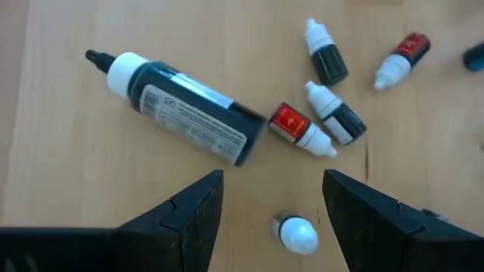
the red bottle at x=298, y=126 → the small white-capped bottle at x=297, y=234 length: 6.5 cm
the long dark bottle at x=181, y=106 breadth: 3.3 cm
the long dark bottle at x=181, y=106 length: 12.1 cm
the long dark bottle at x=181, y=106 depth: 13.7 cm
